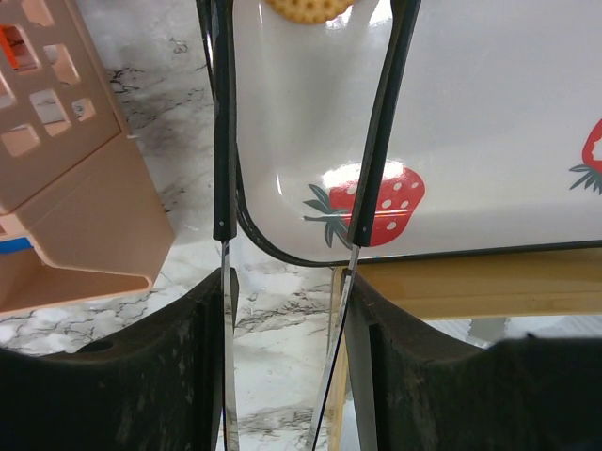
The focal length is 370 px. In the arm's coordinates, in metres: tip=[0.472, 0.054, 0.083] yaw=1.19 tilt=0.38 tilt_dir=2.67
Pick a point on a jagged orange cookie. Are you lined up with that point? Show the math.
Jagged orange cookie: at (295, 14)
Where the gripper would land: (289, 212)
Offset right in the image ≈ 0.006 m
Offset up in the image ≈ 0.094 m
Image right, in the arm's axes = (cos(yaw), sin(yaw)) = (cos(1.19), sin(1.19)) = (0.372, 0.928)
Image up, in the arm's axes = (-sin(yaw), cos(yaw)) = (-0.928, 0.372)
Move = offset right * image right + offset up * image up = 0.006 * (0.372, 0.928) + 0.094 * (-0.928, 0.372) = (-0.085, 0.041) m
Target = tip + move = (0.472, 0.054) + (-0.085, 0.041) = (0.387, 0.095) m
Distance to move = sqrt((-0.085)^2 + 0.041^2) = 0.094 m
Lined up (within 0.02 m)? 0.094 >= 0.02, so no
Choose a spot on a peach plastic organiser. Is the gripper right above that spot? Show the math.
Peach plastic organiser: at (78, 194)
Where the gripper would land: (289, 212)
Offset right in the image ≈ -0.075 m
Offset up in the image ≈ 0.037 m
Image right, in the arm's axes = (cos(yaw), sin(yaw)) = (cos(1.19), sin(1.19)) = (0.372, 0.928)
Image up, in the arm's axes = (-sin(yaw), cos(yaw)) = (-0.928, 0.372)
Move = offset right * image right + offset up * image up = -0.075 * (0.372, 0.928) + 0.037 * (-0.928, 0.372) = (-0.062, -0.056) m
Target = tip + move = (0.472, 0.054) + (-0.062, -0.056) = (0.410, -0.002) m
Distance to move = sqrt((-0.062)^2 + (-0.056)^2) = 0.084 m
Lined up (within 0.02 m)? 0.084 >= 0.02, so no
